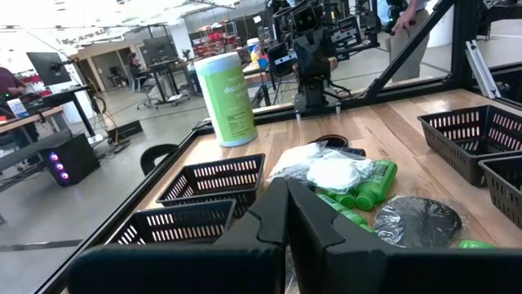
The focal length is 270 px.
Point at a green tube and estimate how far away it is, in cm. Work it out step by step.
Location: (372, 189)
Opposite edges: (367, 178), (387, 193)
Span in the image = √((387 − 367)² + (193 − 178)²) = 25 px
Physical span ≈ 3.2 cm
Distance = focal length × physical span ÷ span in the image = 270 × 3.2 ÷ 25 = 34.6 cm
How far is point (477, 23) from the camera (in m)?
0.609
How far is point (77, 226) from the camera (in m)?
2.234
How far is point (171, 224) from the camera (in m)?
0.370
